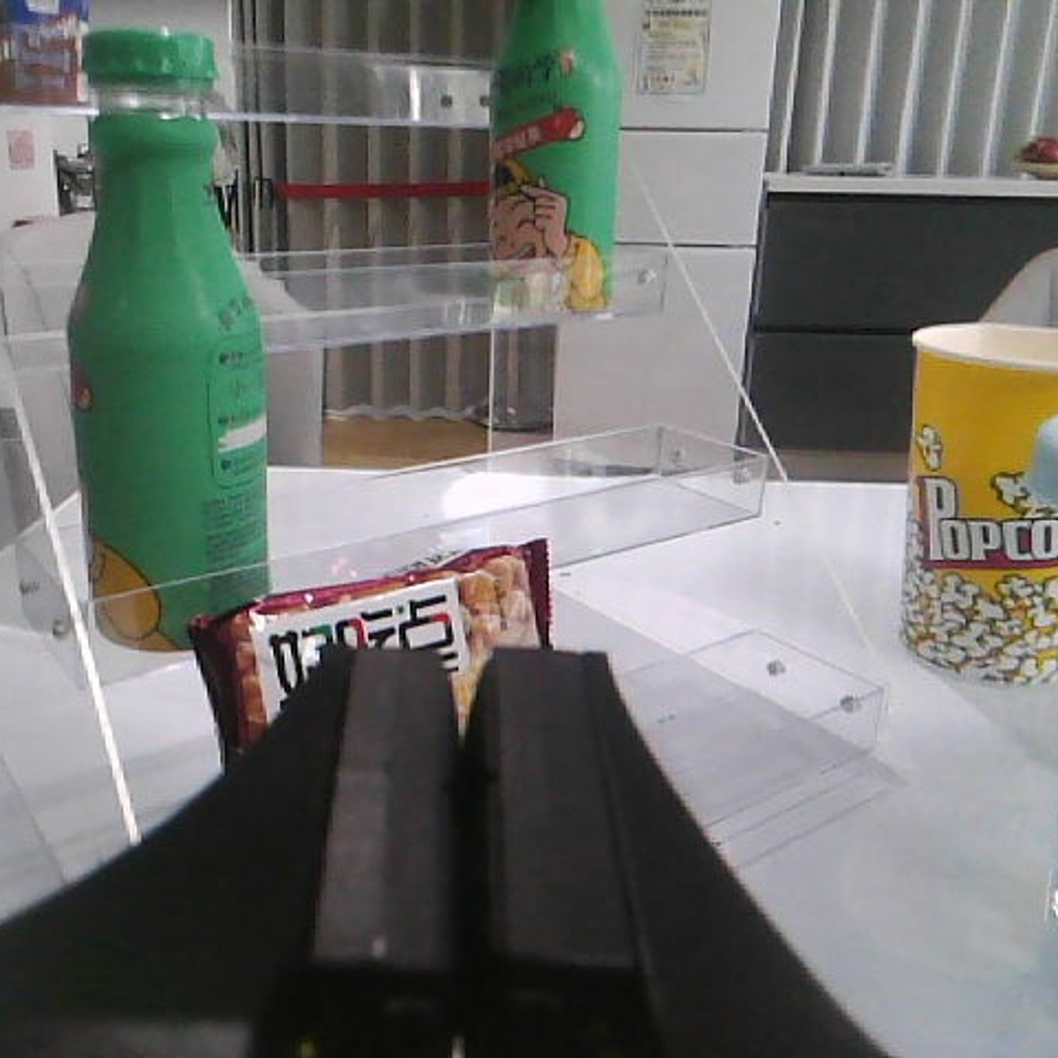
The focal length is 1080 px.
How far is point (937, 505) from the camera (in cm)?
57.7
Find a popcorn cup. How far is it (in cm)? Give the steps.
Position in the image: (990, 578)
Edge pixels: (1004, 684), (1042, 329)
Apparent span = sqrt((1042 - 1004)^2 + (684 - 329)^2) = 357 px
True span: about 19.9 cm
Distance = focal length * true span / apparent span = 1080 * 19.9 / 357 = 60.2 cm
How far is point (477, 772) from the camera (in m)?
0.093
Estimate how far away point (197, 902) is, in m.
0.069
